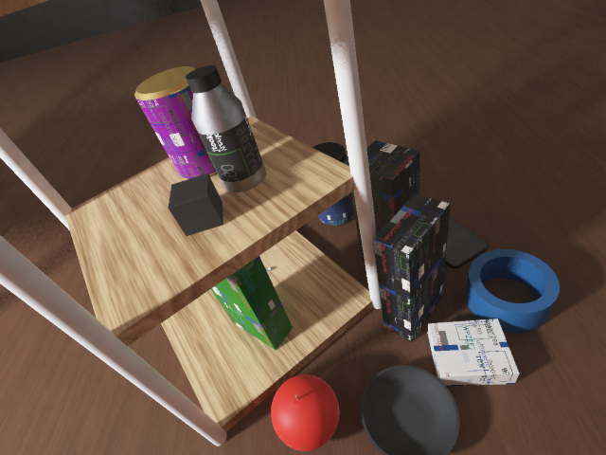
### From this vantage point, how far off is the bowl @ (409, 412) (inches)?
16 inches

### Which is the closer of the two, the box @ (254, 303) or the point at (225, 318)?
the box @ (254, 303)

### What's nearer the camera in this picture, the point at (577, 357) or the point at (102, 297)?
the point at (102, 297)

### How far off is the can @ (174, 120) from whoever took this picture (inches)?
15 inches

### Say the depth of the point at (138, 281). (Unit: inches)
13 inches

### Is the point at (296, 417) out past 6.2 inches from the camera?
yes

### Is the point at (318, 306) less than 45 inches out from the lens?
yes

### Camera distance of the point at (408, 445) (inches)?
16 inches

